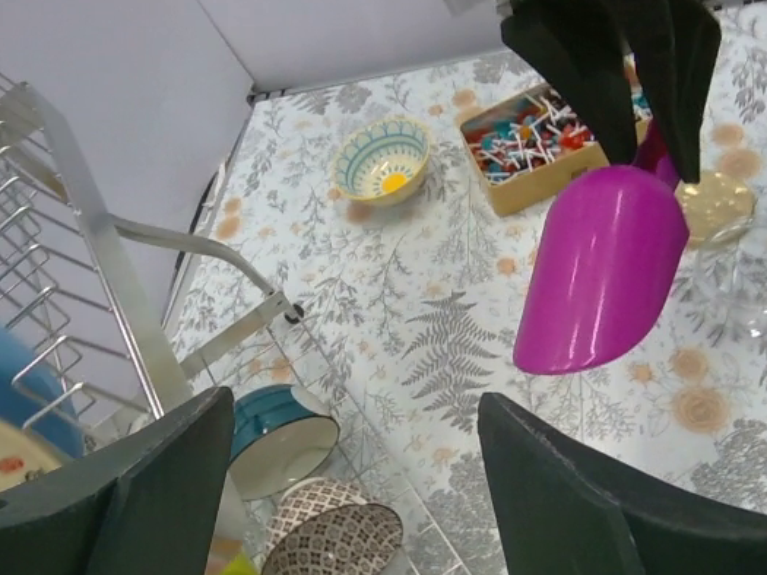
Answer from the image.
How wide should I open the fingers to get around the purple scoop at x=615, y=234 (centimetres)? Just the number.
5.2

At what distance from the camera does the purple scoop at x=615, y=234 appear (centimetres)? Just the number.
22.1

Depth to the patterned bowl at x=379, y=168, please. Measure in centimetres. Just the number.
72.0

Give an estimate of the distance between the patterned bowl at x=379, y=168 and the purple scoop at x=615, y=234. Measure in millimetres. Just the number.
532

